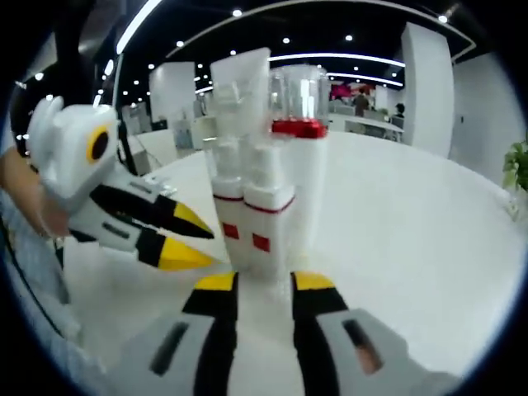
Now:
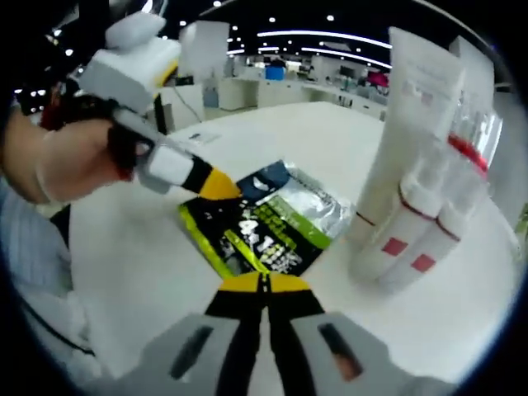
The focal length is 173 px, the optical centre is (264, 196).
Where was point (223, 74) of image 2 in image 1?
[193, 114]
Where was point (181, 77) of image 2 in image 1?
[155, 122]
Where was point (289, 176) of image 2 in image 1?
hidden
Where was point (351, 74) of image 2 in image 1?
hidden
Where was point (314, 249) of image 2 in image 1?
moved
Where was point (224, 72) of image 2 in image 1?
[195, 112]
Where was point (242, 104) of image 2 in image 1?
hidden
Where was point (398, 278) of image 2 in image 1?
[253, 259]
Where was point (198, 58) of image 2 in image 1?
[169, 100]
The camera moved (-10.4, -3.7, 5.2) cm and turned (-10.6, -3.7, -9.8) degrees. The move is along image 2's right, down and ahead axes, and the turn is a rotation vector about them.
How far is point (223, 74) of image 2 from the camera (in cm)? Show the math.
In image 1: (193, 114)
Lens distortion: too large to triangulate
Depth by eye ≈ 302.7 cm
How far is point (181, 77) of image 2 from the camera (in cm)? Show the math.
In image 1: (155, 122)
Lens distortion: too large to triangulate
Depth by eye ≈ 276.1 cm
